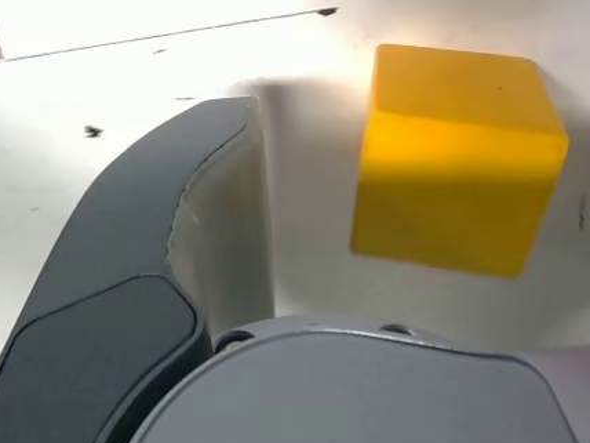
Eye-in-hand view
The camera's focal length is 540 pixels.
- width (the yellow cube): 4 centimetres
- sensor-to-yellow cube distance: 11 centimetres
